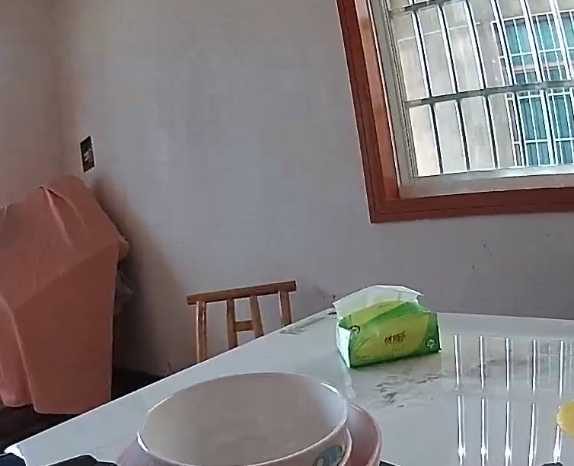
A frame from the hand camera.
range delta the surface at 439,28 minus the surface at 56,454 (m) = 1.02
